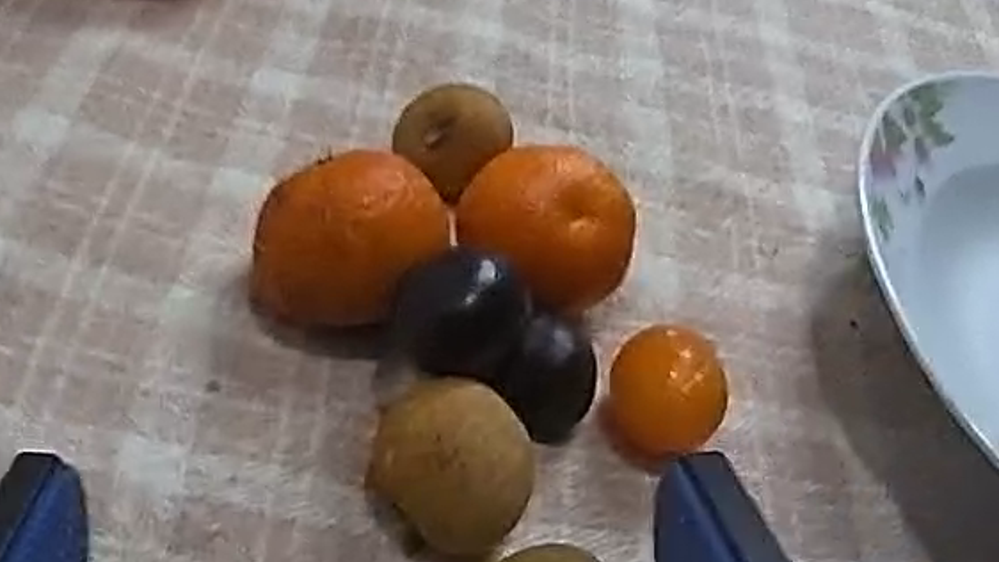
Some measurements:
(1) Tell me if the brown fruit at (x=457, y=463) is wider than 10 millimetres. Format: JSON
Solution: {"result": true}
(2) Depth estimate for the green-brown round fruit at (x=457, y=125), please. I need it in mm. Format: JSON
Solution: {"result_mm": 246}
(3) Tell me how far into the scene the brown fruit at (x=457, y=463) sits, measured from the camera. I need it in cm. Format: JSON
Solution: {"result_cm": 17.7}
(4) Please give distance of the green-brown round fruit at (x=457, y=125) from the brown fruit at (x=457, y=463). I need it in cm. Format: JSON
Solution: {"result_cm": 9.1}
